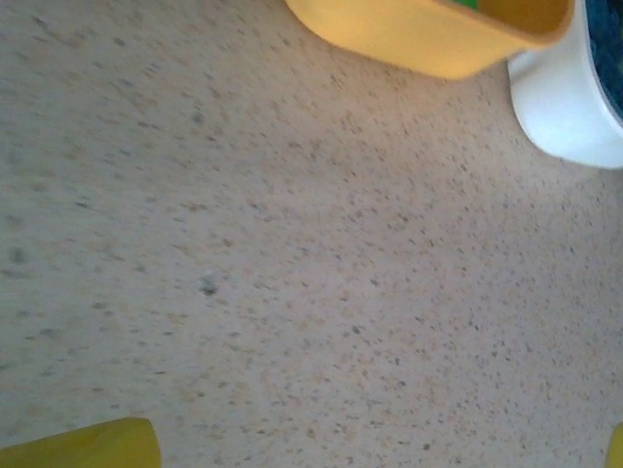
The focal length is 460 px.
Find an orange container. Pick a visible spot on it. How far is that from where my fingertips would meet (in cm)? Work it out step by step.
Where the fingertips would meet: at (380, 445), depth ≈ 9.3 cm
Orange container: at (433, 36), depth ≈ 21.4 cm
Forward = object depth − fingertip depth = 21.4 − 9.3 = 12.1 cm
Right of the fingertips ≈ 2.7 cm
Down from the fingertips ≈ -14.8 cm
Straight-line distance = √(forward² + right² + down²) = √(12.1² + 2.7² + (-14.8)²) = 19.3 cm
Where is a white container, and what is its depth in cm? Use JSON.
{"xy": [566, 114], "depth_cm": 26.7}
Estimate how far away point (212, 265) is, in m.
0.189
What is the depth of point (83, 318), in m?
0.162
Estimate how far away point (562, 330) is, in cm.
31.2
